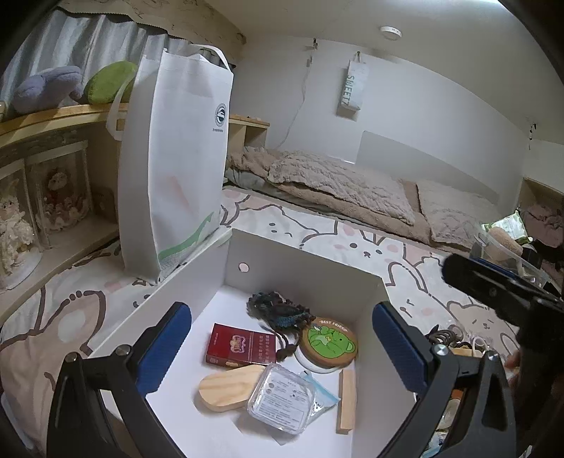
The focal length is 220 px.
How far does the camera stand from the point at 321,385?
0.231 m

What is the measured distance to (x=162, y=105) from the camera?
9.15 inches

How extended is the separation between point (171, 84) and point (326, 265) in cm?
36.1

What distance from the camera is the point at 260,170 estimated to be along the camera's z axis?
897 mm

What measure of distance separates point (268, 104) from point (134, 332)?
4.394 feet

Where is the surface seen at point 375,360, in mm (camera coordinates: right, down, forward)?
(122, 169, 224)

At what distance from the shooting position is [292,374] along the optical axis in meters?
0.215

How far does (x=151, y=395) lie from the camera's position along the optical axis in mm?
157

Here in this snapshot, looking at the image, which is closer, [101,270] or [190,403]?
[190,403]

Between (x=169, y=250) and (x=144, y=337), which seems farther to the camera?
(x=169, y=250)

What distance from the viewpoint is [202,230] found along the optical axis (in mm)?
419

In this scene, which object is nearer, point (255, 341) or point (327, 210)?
point (255, 341)

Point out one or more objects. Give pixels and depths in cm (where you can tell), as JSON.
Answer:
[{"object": "red packet", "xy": [241, 347], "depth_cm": 24.2}, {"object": "white box", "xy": [303, 271], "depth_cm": 34.1}, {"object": "dark beaded string", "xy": [279, 310]}, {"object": "wooden block", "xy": [346, 400], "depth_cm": 20.6}, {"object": "green bear coaster", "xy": [330, 342], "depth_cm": 29.5}, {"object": "clear plastic case", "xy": [282, 400]}]

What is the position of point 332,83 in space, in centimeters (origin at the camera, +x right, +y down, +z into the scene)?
(29.2, -85.2, 103.3)

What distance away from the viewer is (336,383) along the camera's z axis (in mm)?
238

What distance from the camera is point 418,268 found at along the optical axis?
0.580 meters

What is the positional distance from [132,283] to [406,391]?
0.412 meters

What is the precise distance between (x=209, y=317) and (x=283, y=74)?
1327 mm
